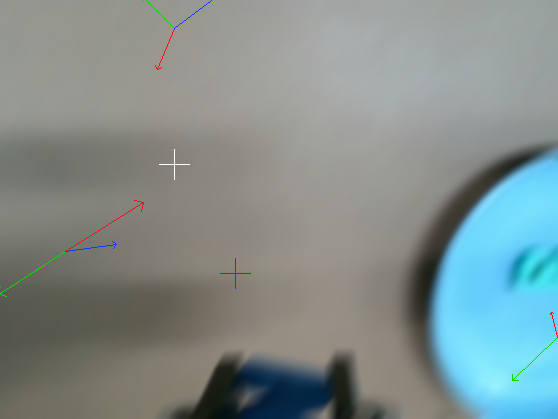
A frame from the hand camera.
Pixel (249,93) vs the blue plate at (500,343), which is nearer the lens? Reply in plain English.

In this photo, of pixel (249,93) and the blue plate at (500,343), the one closer to the camera is pixel (249,93).

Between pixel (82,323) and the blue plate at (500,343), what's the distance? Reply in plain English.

distance from pixel (82,323) to the blue plate at (500,343) is roughly 10.5 in

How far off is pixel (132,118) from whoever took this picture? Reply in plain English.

The scene depth at pixel (132,118) is 9.9 in.

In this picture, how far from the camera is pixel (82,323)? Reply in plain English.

Pixel (82,323) lies at roughly 10.7 in from the camera.

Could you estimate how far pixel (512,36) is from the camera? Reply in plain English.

In this image, the depth of pixel (512,36) is roughly 10.3 in.

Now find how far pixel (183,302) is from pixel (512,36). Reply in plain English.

The vector from pixel (512,36) to pixel (183,302) has a length of 10.0 in.

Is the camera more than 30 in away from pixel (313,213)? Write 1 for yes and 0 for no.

0

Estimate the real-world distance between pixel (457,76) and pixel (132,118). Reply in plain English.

Taking depth into account, pixel (457,76) and pixel (132,118) are 7.4 in apart.

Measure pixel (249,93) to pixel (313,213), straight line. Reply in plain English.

Measured point to point, pixel (249,93) and pixel (313,213) are 3.1 in apart.

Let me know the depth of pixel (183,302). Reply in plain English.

The depth of pixel (183,302) is 10.8 in.

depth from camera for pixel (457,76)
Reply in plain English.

Relative to the camera, pixel (457,76) sits at a depth of 10.3 in.

